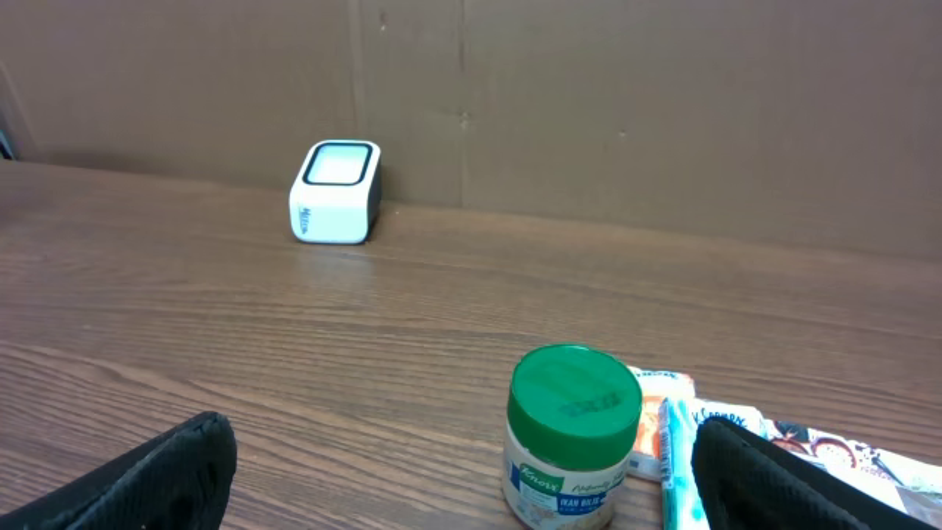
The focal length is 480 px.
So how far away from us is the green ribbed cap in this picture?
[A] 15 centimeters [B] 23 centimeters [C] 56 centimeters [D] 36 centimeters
[B]
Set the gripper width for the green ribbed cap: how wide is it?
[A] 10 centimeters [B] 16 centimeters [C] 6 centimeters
[C]
